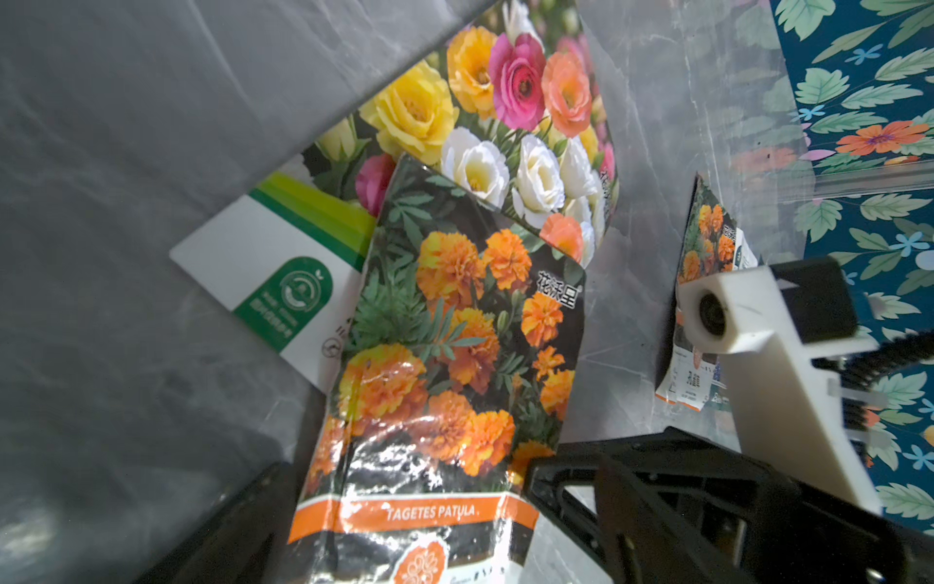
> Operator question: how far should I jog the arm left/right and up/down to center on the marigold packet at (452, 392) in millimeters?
right 0 mm and up 1 mm
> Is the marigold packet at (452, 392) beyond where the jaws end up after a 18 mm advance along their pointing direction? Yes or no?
yes
